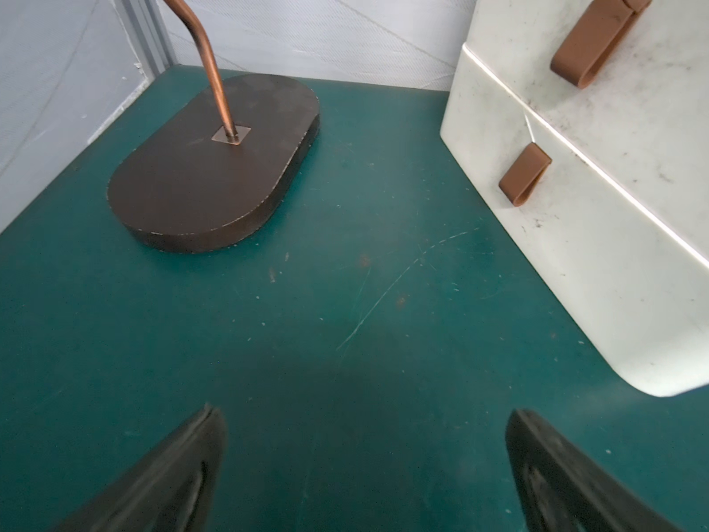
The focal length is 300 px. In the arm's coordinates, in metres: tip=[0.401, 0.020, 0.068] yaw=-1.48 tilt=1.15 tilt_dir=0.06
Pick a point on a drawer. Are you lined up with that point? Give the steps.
Drawer: pixel (635, 207)
Spot straight below the gripper: (358, 456)
Offset right in the picture ≈ 0.127 m
Offset up in the picture ≈ 0.087 m
Picture right, in the arm's axes = (cos(yaw), sin(yaw)) = (cos(-1.48), sin(-1.48)) = (0.091, -0.996)
Picture up, in the arm's axes = (-sin(yaw), cos(yaw)) = (0.996, 0.091)
Move = offset right × picture right + offset up × picture up = 0.127 × (0.091, -0.996) + 0.087 × (0.996, 0.091) = (0.098, -0.119) m
Goal = tip + move = (0.401, 0.020) + (0.098, -0.119) = (0.499, -0.099) m
Distance to move = √(0.098² + (-0.119)²) = 0.154 m
Lined up (within 0.02 m)? 0.154 ≥ 0.02, so no
